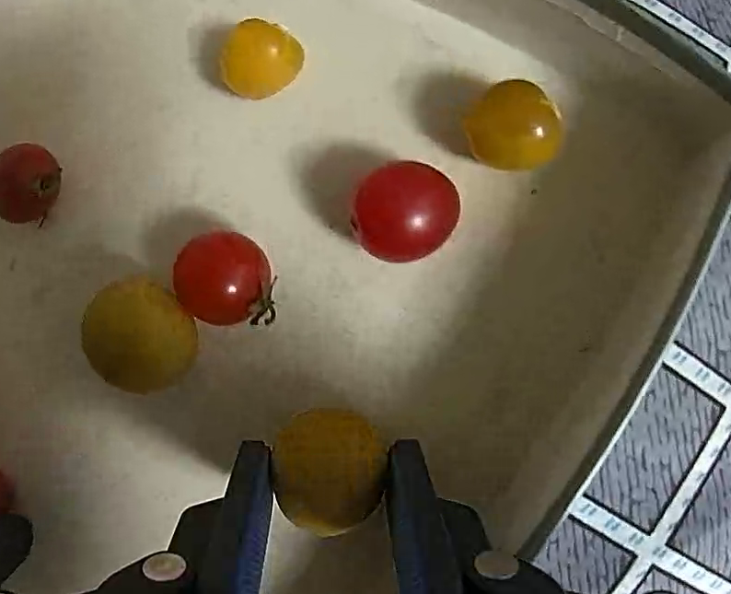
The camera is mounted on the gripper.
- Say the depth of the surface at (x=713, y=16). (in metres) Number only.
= 0.125
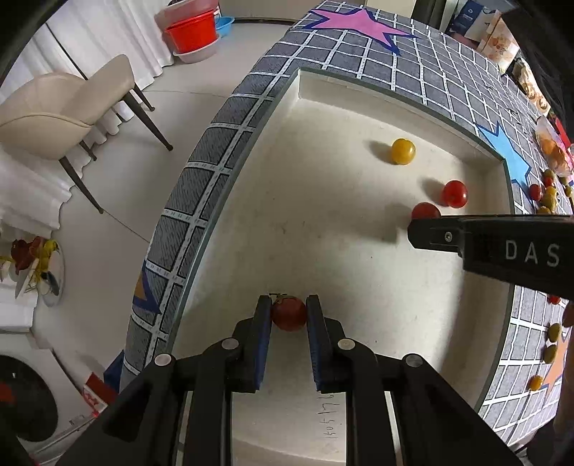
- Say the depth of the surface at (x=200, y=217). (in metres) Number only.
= 0.144
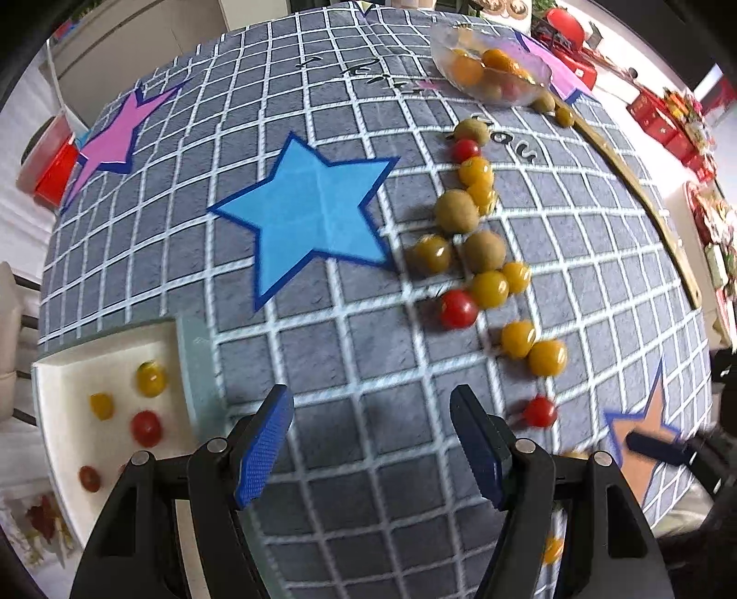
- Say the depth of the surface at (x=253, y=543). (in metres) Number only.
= 0.116
